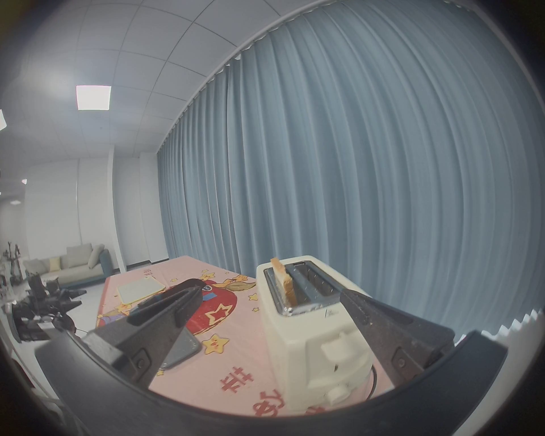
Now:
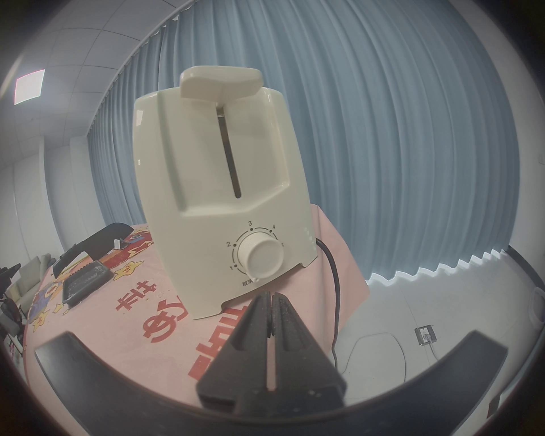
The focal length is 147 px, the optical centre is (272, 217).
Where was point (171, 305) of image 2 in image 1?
[270, 396]
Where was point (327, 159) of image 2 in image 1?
[390, 225]
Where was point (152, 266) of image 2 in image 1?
[240, 350]
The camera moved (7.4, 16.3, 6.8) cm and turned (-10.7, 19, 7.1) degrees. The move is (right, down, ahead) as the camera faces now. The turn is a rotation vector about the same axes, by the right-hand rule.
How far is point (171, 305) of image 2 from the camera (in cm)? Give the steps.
In image 1: (270, 396)
Lens distortion: too large to triangulate
Depth ≈ 11.2 cm
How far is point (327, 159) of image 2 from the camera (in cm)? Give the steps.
In image 1: (390, 225)
Lens distortion: too large to triangulate
Depth ≈ 75.9 cm
